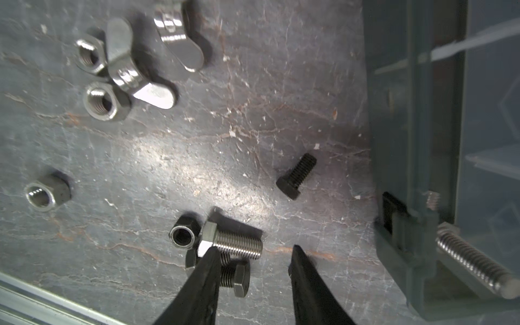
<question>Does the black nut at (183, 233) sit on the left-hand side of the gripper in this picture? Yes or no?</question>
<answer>Yes</answer>
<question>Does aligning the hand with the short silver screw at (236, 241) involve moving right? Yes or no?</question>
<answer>No</answer>
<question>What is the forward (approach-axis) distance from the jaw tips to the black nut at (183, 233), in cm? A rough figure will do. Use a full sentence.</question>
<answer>For the fingertips to be even with the black nut at (183, 233), the arm must advance 5 cm.</answer>
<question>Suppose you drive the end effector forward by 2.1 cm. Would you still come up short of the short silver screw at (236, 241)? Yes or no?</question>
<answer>Yes</answer>
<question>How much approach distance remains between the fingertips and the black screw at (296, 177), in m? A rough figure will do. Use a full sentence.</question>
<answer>Counting only the direction the gripper points, the black screw at (296, 177) is ahead of the jaw tips by 0.05 m.</answer>
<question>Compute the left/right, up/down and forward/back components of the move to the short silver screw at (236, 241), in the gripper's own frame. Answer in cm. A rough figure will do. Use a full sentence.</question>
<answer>The hand-frame displacement from the fingertips to the short silver screw at (236, 241) is 1 cm to the left, 3 cm down and 4 cm forward.</answer>
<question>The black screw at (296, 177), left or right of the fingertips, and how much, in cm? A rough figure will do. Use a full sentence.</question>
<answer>Measured left/right from the fingertips, the black screw at (296, 177) sits 3 cm to the right.</answer>
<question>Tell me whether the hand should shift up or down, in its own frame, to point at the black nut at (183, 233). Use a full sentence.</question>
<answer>In the end effector's frame, pointing straight at the black nut at (183, 233) requires the gripper to move down.</answer>
